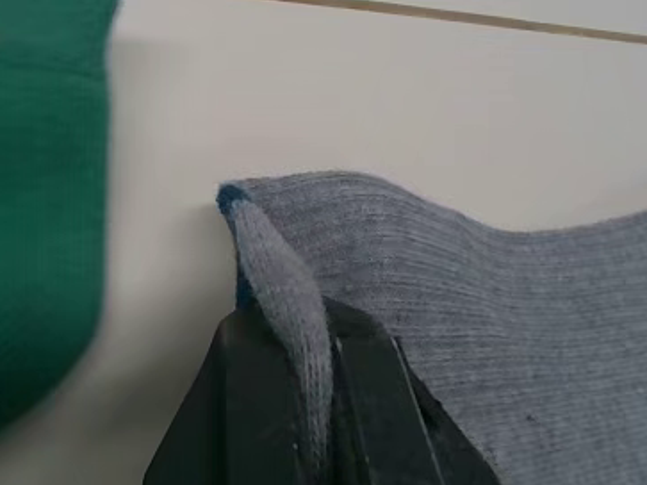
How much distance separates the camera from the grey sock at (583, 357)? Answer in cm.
approx. 12.1 cm
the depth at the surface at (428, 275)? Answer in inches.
approx. 4.2 in
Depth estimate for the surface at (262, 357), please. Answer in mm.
approx. 70 mm
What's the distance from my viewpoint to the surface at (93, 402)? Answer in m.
approx. 0.103 m
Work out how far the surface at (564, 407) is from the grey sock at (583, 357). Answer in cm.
approx. 1.2 cm
